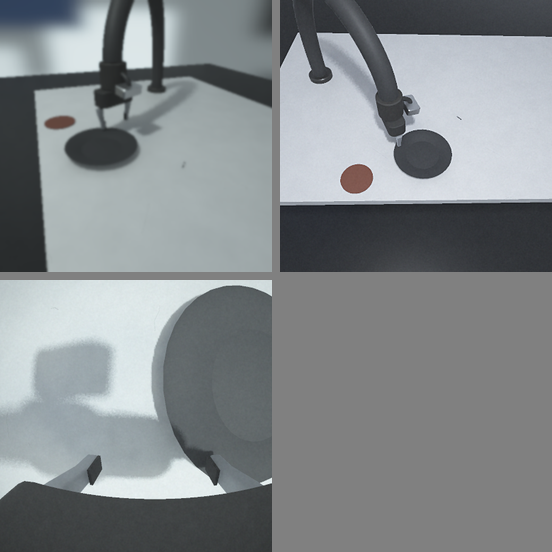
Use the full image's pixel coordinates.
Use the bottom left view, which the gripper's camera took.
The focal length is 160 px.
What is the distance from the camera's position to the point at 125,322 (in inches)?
4.44

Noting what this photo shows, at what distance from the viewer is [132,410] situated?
124 millimetres

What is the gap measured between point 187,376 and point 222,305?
70 millimetres

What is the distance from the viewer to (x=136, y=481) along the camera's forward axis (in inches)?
5.34

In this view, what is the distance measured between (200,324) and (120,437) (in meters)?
0.109

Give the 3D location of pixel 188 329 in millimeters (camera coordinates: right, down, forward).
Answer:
(36, -61, 95)

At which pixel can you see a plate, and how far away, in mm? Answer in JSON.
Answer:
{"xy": [241, 381], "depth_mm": 107}

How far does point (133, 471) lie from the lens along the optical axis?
0.439ft

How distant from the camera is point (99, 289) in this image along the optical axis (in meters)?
0.109

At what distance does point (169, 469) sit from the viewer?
130 millimetres

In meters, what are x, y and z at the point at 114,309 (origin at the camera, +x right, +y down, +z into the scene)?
(-0.020, -0.090, 0.111)

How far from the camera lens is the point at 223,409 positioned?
113 millimetres

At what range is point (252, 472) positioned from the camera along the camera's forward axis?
0.358ft

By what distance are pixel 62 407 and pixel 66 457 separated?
0.158 feet

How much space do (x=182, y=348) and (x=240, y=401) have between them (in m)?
0.066
